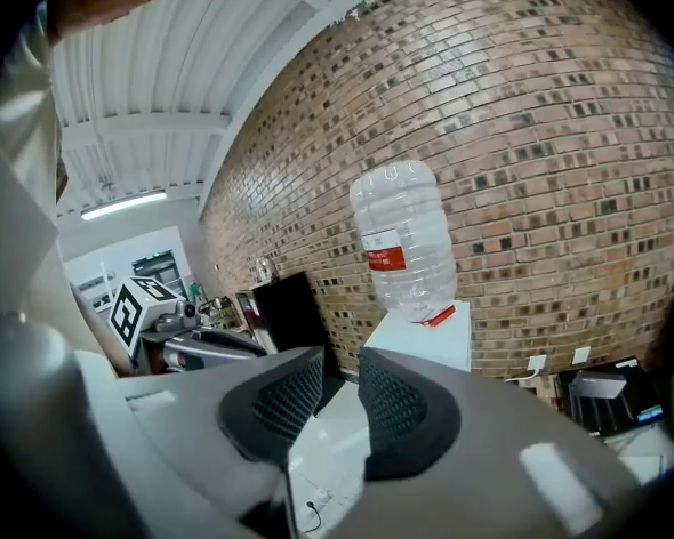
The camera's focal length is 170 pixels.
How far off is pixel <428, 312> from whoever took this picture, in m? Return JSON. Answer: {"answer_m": 0.42}
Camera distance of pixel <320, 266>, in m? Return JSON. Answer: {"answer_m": 1.13}
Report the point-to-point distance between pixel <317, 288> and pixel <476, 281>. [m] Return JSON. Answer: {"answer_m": 0.96}
